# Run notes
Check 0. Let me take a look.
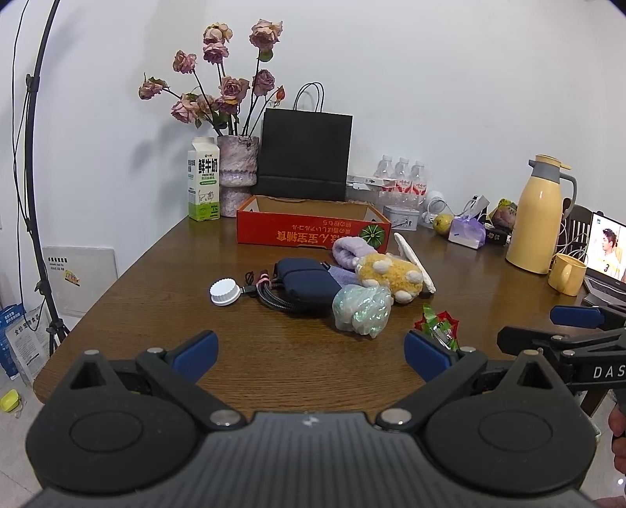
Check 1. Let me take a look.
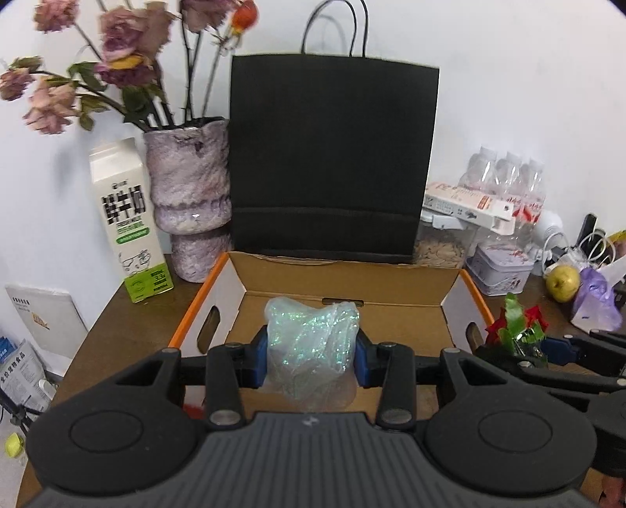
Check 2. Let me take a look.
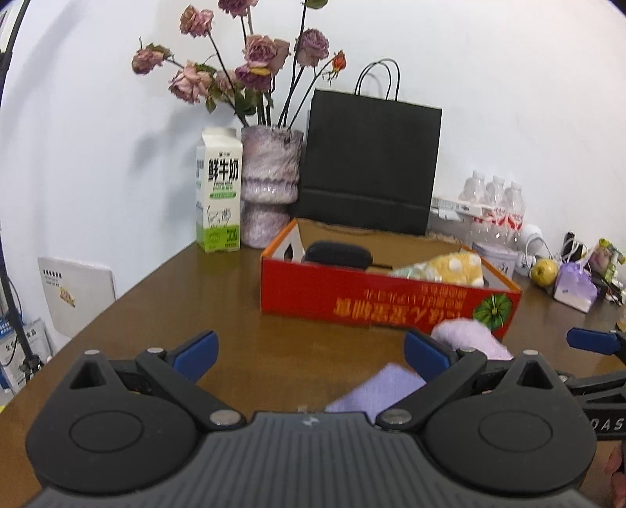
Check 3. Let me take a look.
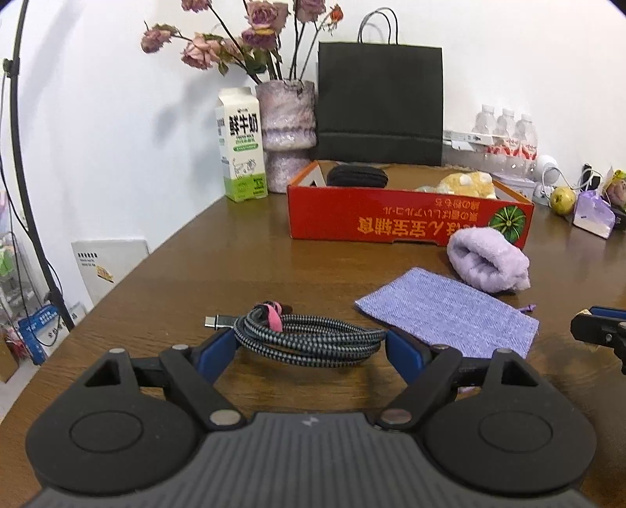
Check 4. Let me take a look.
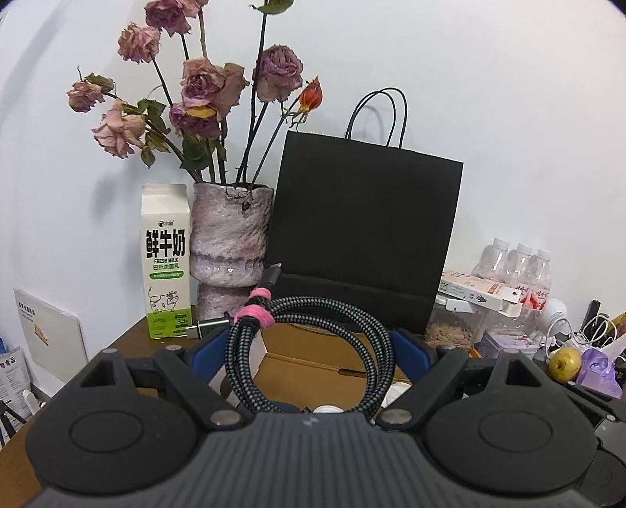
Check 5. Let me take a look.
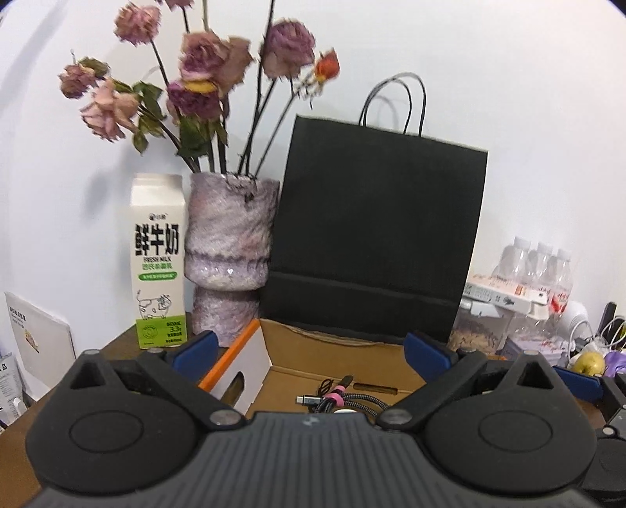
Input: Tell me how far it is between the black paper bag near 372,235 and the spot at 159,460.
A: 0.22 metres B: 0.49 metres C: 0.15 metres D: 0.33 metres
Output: D
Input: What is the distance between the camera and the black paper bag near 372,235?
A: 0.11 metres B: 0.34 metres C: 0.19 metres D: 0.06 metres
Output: B
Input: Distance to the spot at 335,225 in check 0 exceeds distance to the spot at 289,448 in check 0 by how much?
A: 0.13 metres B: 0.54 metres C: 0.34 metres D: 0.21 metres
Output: B
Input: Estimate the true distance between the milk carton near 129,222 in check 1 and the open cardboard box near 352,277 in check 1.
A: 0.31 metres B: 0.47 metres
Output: A
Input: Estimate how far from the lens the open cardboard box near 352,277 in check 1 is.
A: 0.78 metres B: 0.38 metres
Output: B
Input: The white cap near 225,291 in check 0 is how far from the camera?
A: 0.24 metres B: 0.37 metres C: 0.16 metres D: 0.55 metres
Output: B
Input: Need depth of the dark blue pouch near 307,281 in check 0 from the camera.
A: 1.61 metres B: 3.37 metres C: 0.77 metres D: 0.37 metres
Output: D
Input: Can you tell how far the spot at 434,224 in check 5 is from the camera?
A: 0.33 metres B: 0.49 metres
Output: A
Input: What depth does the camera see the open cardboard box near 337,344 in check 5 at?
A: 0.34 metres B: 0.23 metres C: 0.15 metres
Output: A
